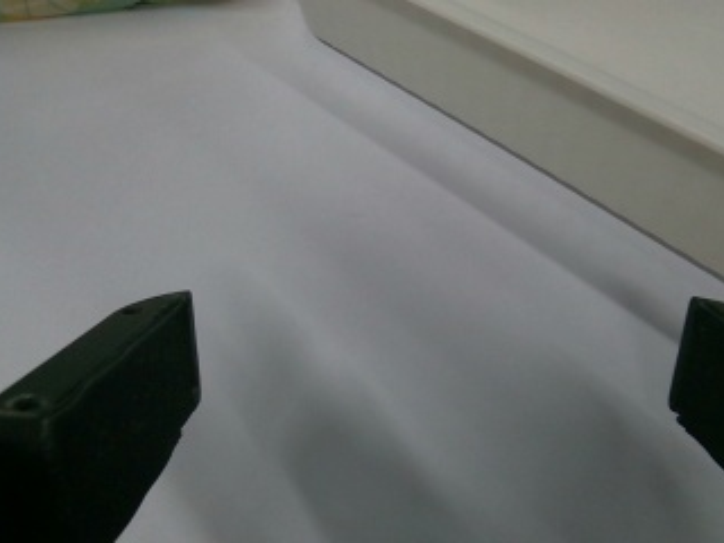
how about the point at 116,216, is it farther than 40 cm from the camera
no

